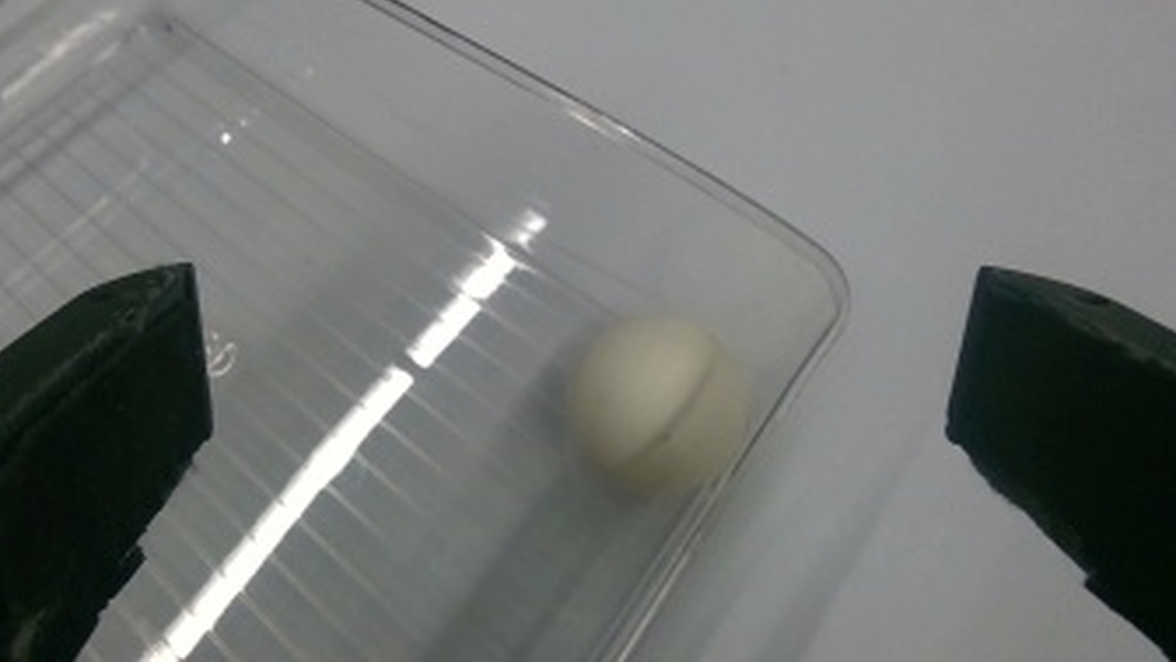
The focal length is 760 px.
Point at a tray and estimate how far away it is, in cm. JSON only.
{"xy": [159, 99], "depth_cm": 26.7}
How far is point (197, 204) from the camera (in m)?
0.245
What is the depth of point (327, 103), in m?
0.262
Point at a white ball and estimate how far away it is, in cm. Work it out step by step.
Pixel: (656, 394)
Endpoints: (596, 341), (722, 467)
Span in the image = sqrt((722 - 596)^2 + (467 - 341)^2) = 178 px
Physical span ≈ 3.8 cm
Depth = focal length * physical span / span in the image = 760 * 3.8 / 178 = 16.2 cm
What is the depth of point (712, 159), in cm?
24.0
